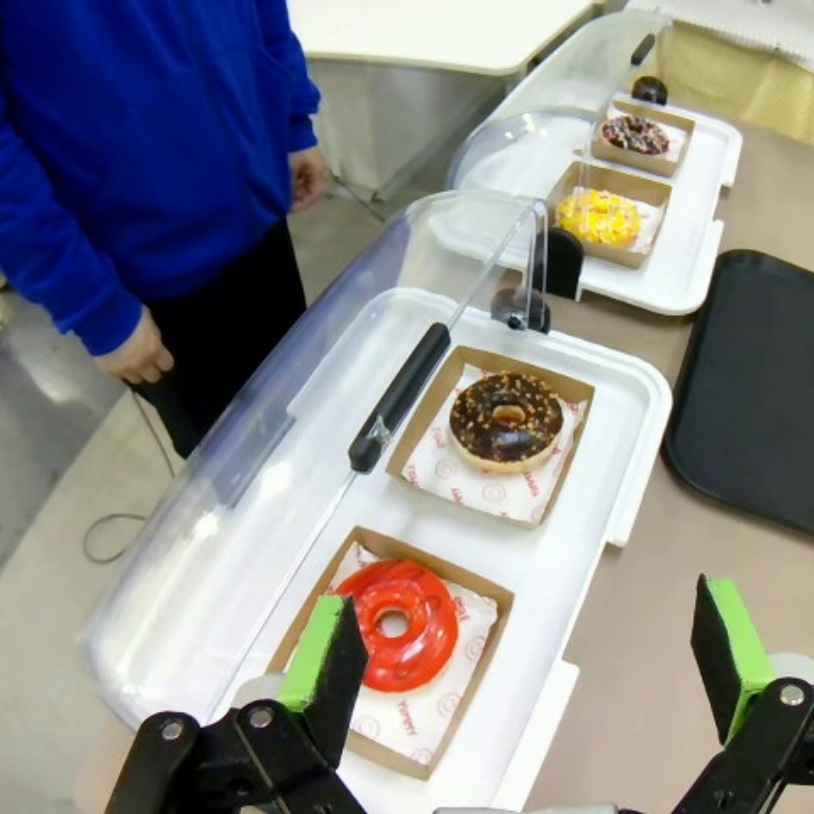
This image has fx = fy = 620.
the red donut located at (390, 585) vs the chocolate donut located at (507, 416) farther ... The chocolate donut
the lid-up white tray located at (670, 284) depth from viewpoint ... 0.633 m
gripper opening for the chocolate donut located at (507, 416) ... 0.092 m
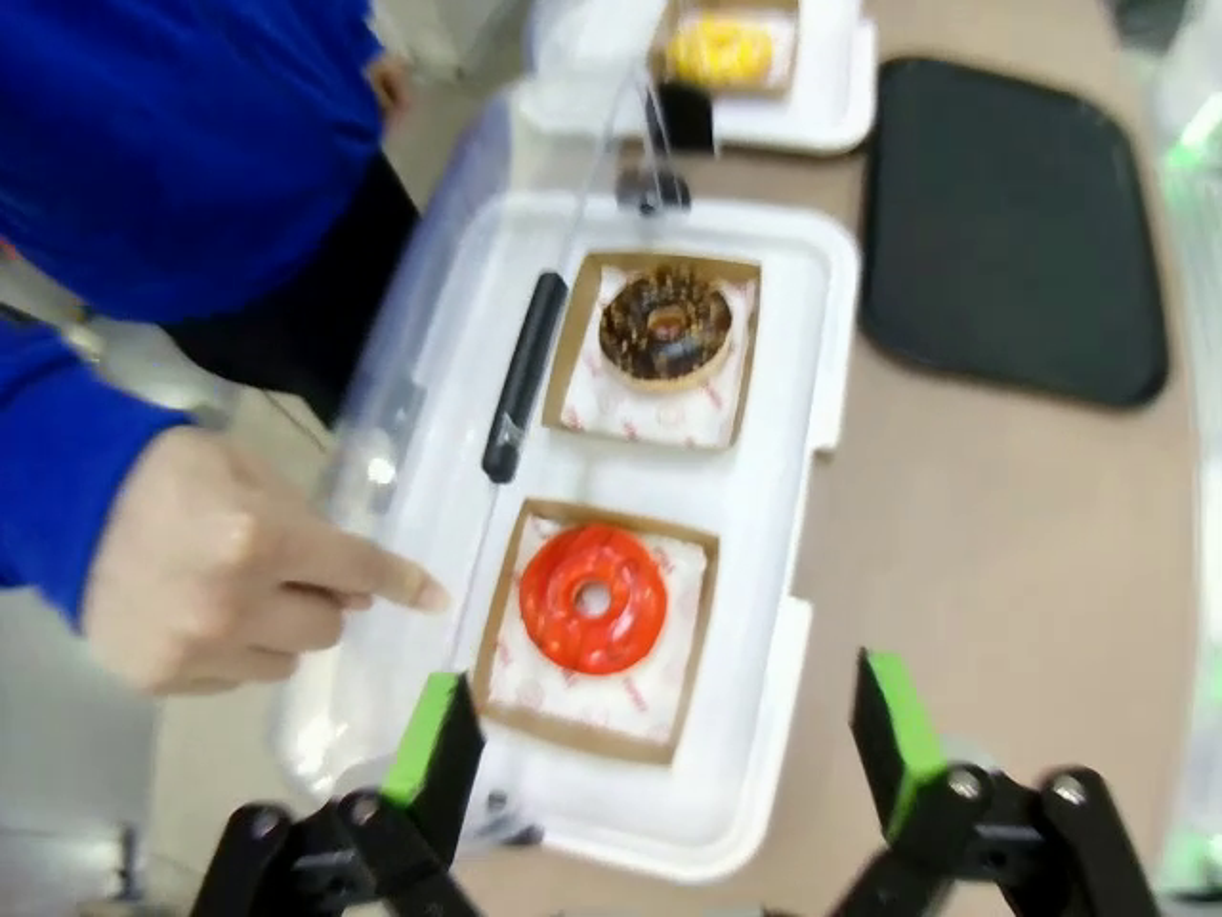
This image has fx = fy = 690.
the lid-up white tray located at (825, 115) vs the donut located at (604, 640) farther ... The lid-up white tray
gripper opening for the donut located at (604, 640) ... 0.088 m
